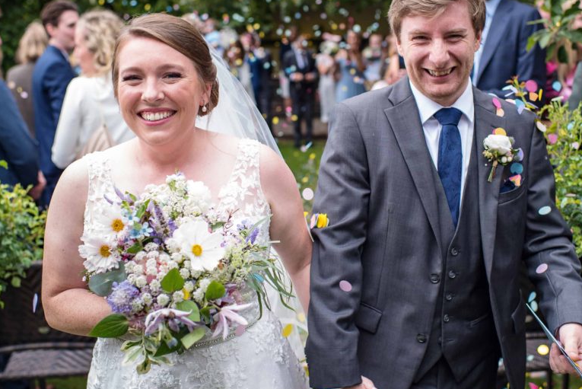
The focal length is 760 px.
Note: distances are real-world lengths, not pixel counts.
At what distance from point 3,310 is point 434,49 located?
2.79m

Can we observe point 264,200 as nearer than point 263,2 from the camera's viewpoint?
Yes

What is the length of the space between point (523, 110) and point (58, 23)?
486 cm

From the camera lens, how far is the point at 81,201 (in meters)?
2.60

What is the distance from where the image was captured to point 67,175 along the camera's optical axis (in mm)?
2617

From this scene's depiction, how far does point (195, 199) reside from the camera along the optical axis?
2.27 m

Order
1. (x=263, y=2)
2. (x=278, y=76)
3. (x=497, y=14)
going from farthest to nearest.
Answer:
1. (x=278, y=76)
2. (x=263, y=2)
3. (x=497, y=14)

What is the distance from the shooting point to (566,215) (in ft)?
10.6

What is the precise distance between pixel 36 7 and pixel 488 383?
55.9 ft

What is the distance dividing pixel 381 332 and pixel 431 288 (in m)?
0.22

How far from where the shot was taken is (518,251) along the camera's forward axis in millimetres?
2569

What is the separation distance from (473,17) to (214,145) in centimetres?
100

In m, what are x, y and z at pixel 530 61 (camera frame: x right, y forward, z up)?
(1.50, 4.71, 0.83)

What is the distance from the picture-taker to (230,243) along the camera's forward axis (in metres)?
2.25

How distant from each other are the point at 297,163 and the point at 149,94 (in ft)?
28.2

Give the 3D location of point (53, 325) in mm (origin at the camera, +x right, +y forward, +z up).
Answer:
(-812, 2626, -448)

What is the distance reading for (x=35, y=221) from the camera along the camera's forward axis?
12.3 feet

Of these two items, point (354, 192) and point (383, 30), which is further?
point (383, 30)

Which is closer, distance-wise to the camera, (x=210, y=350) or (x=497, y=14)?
(x=210, y=350)

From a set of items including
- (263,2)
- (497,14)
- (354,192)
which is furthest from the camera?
(263,2)

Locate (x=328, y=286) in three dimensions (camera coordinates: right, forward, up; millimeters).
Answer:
(116, 2372, -286)

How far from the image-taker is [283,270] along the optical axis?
300cm

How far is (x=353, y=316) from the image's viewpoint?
95.6 inches
